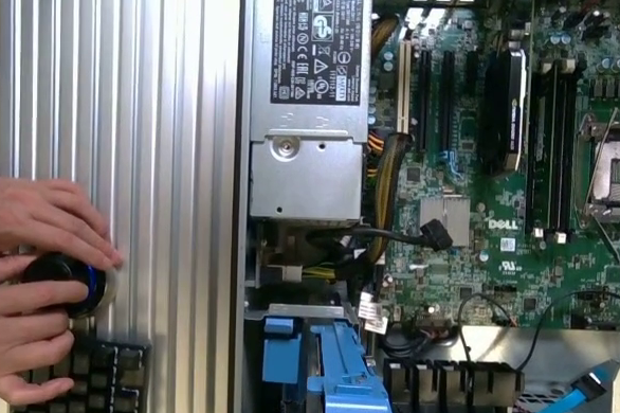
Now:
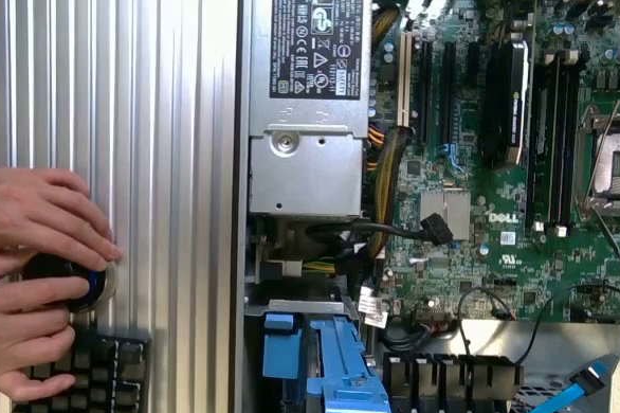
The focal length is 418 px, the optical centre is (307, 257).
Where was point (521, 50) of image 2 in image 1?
[518, 58]
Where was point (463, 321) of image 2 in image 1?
[464, 327]
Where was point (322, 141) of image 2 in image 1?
[322, 146]
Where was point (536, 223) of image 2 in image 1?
[536, 230]
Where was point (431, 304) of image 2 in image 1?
[431, 310]
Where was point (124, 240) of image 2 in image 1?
[124, 246]
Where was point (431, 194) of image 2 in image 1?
[430, 200]
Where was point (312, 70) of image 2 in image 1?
[313, 76]
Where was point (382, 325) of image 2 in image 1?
[382, 331]
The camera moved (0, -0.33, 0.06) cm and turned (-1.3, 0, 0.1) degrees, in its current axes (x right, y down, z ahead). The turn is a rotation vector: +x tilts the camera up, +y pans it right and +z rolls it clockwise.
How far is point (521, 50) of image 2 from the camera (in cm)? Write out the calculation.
In image 1: (518, 58)
Lens distortion: small
With the camera's turn undone = (518, 58) rotated by (1.3, 0, -0.1) degrees = (520, 46)
Shift in y = 46 − 50 = -4 px, too small to triangulate
Depth ≈ 30.0 cm
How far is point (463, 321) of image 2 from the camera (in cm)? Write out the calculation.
In image 1: (464, 327)
Lens distortion: small
With the camera's turn undone = (464, 327) rotated by (1.3, 0, -0.1) degrees = (464, 317)
Shift in y = 317 − 321 = -4 px, too small to triangulate
Depth ≈ 39.5 cm
